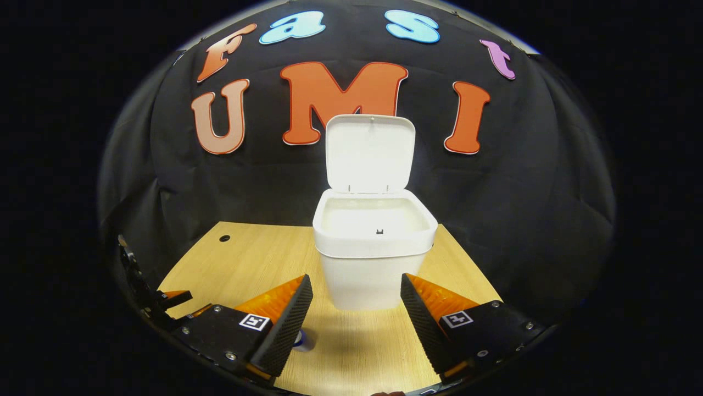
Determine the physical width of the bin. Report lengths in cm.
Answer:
About 20.2 cm
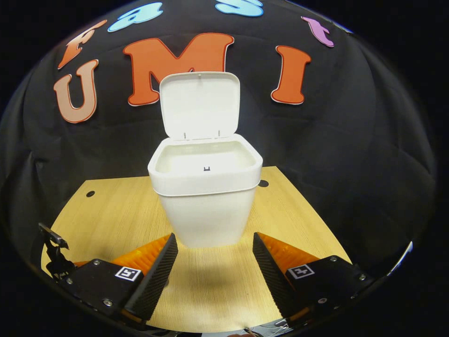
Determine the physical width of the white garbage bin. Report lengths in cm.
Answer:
About 19.8 cm
